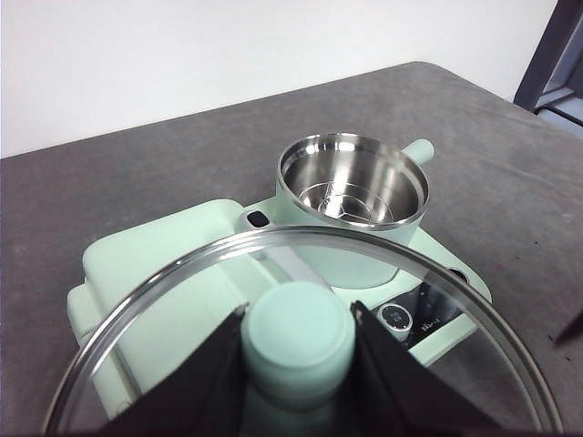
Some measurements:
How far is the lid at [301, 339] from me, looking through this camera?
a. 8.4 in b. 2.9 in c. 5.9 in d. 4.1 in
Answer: d. 4.1 in
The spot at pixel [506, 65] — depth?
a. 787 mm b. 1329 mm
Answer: b. 1329 mm
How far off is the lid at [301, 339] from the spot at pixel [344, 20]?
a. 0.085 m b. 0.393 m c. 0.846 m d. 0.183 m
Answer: c. 0.846 m
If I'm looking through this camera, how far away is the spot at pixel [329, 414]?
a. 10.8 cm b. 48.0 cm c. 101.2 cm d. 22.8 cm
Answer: a. 10.8 cm
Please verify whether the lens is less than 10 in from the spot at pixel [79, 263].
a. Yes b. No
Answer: b. No
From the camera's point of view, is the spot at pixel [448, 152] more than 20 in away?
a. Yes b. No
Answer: a. Yes
